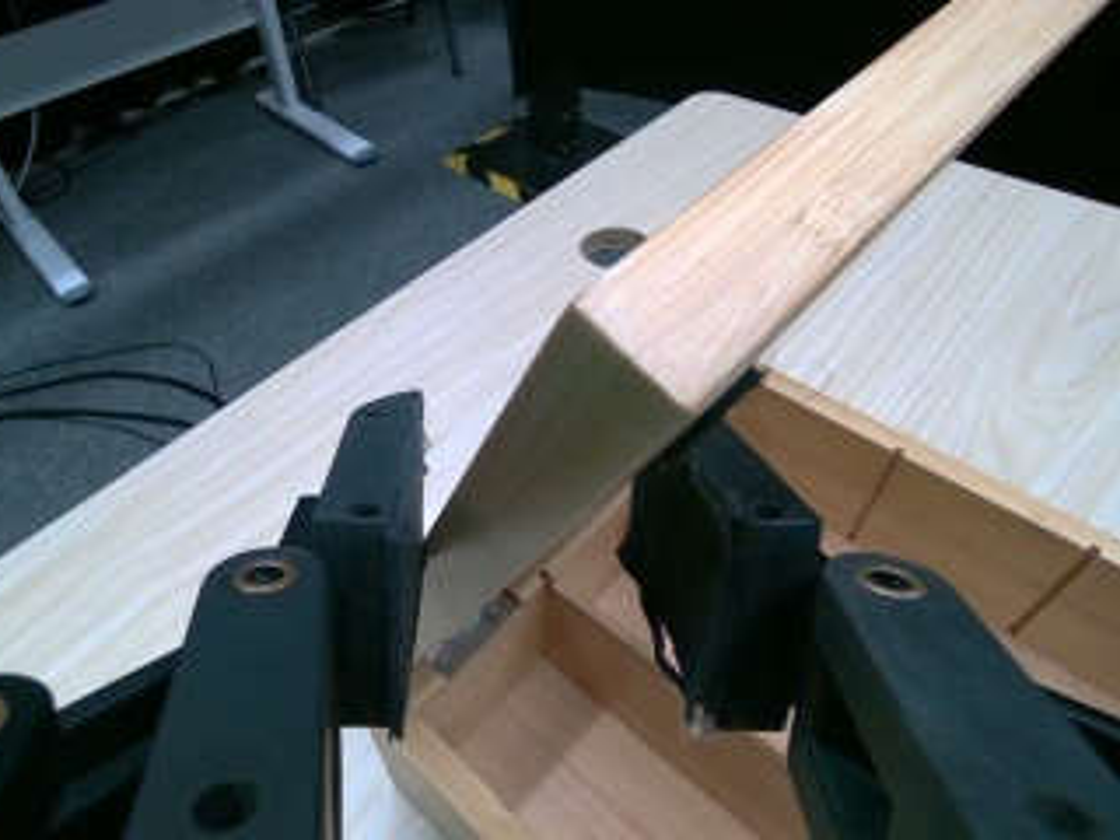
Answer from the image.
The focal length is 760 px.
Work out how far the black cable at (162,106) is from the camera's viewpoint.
2201 millimeters
